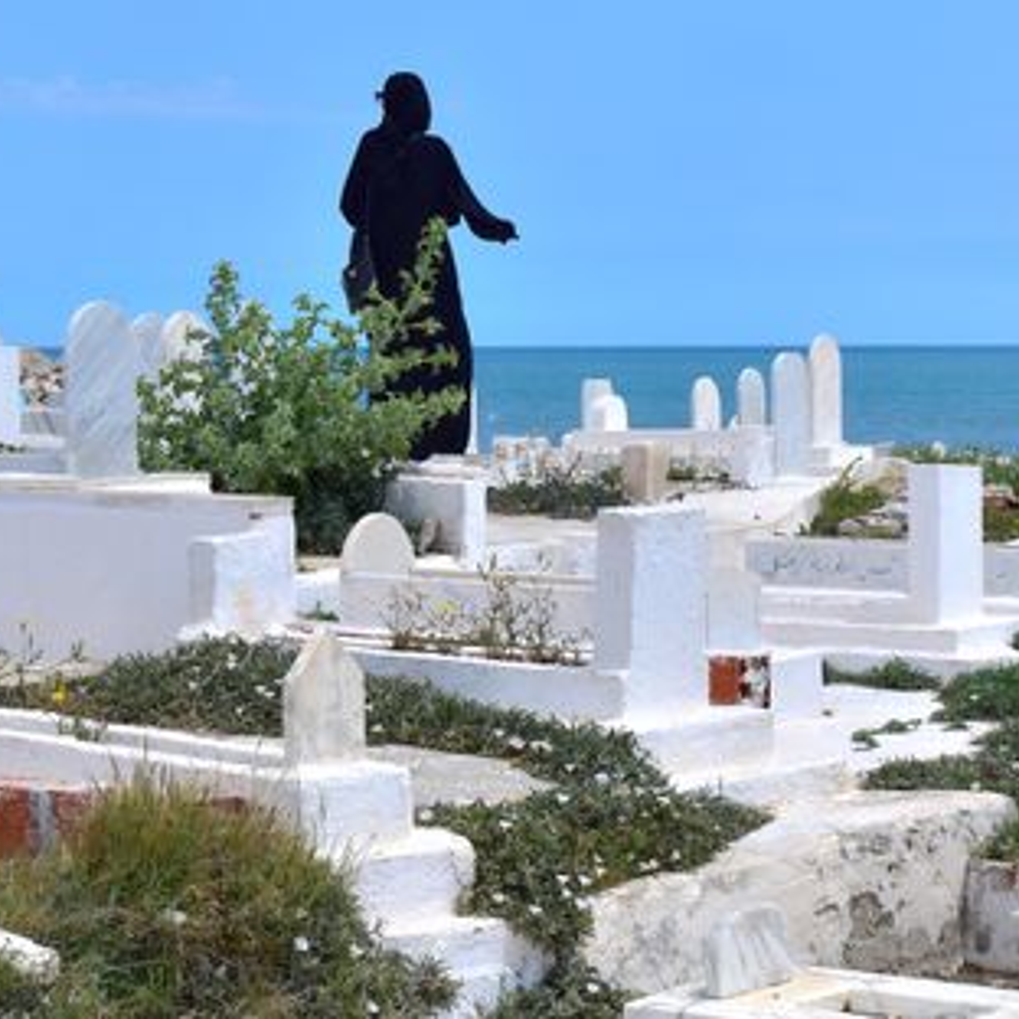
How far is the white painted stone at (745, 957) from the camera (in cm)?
830.5
